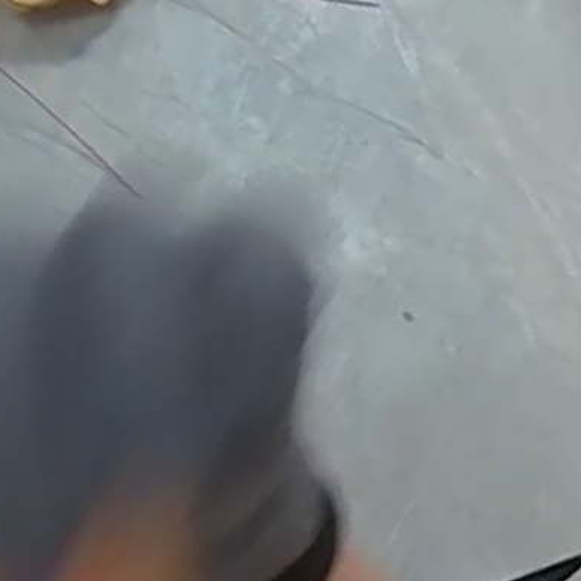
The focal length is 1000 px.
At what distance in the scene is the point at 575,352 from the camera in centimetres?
39.2

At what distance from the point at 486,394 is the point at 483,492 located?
3.6 centimetres

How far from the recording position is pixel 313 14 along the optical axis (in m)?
0.412

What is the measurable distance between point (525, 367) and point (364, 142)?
4.23 inches

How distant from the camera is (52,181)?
1.312 ft

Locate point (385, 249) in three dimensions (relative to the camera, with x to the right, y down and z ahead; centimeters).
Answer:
(3.7, -1.6, 39.6)

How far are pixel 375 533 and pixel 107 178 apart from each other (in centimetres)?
17.0

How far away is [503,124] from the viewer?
1.326 feet

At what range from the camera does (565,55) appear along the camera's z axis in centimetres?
40.9

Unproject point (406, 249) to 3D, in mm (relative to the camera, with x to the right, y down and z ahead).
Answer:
(46, -16, 397)

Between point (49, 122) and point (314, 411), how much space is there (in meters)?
0.159

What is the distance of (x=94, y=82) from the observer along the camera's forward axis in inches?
16.05

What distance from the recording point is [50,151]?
15.84 inches

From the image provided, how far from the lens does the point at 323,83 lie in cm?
40.8

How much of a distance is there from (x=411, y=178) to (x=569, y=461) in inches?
4.79

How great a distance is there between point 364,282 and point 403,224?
0.095 ft

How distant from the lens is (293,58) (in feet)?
1.341

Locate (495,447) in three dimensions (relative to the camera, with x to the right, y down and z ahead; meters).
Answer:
(0.077, 0.058, 0.387)
